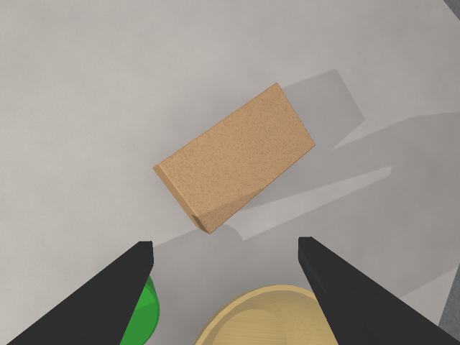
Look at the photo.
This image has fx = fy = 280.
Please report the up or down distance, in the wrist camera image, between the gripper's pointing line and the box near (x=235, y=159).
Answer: Up 1.7 inches.
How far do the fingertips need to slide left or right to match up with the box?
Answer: Right 0.2 inches.
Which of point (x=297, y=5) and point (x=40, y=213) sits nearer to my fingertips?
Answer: Point (x=40, y=213).
